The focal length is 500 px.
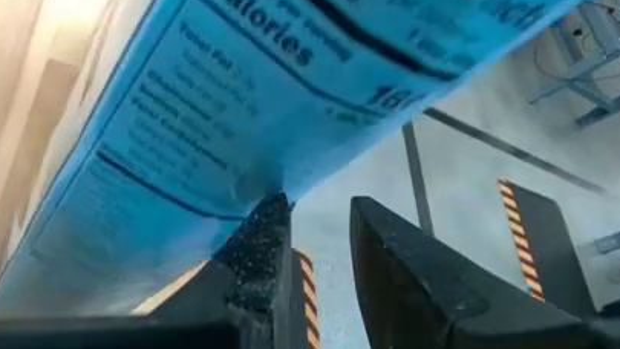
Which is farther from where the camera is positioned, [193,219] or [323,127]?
[193,219]

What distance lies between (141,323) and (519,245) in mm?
2326

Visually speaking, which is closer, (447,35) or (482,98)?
(447,35)

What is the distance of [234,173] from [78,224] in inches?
1.98

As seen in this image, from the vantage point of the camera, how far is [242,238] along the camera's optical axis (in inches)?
3.23

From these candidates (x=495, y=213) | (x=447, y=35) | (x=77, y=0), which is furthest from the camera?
(x=495, y=213)

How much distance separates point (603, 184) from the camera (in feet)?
9.964

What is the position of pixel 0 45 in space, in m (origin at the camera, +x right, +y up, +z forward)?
(-0.191, 0.080, 0.288)

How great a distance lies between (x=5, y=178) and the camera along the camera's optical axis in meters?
0.257

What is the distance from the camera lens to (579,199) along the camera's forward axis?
8.998ft

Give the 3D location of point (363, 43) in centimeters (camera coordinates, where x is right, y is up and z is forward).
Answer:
(0.9, 2.2, 8.2)

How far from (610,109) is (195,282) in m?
3.543

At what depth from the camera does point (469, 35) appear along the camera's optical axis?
79 mm

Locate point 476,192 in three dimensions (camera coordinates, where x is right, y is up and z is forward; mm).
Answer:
(701, -71, 2168)

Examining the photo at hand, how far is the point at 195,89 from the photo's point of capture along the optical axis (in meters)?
0.092

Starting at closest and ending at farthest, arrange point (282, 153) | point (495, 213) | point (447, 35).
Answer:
point (447, 35), point (282, 153), point (495, 213)

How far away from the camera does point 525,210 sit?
234.3cm

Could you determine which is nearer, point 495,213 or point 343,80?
point 343,80

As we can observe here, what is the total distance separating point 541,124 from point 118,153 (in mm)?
3140

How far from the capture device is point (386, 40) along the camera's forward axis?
81mm

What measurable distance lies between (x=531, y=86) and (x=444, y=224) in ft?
5.369

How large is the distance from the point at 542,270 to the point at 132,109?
7.703ft

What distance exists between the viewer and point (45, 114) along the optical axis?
287 mm
